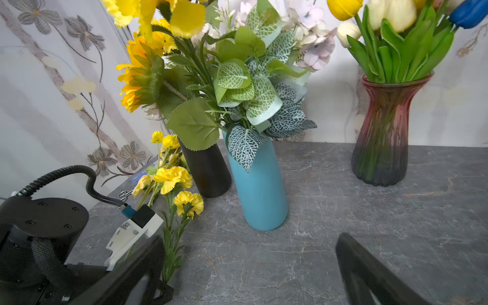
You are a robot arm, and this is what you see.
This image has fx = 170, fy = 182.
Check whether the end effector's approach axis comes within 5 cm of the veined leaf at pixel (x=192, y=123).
no
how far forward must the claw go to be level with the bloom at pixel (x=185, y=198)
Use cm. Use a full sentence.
The gripper's remaining advance to be level with the bloom at pixel (x=185, y=198) is 25.3 cm.
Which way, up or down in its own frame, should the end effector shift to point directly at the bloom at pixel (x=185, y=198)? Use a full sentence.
For pointing at the bloom at pixel (x=185, y=198), the required vertical shift in the gripper's frame is down.
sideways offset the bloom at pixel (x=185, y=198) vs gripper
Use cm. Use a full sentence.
Seen from the wrist camera, the bloom at pixel (x=185, y=198) is offset from the fingertips by 15.0 cm left.
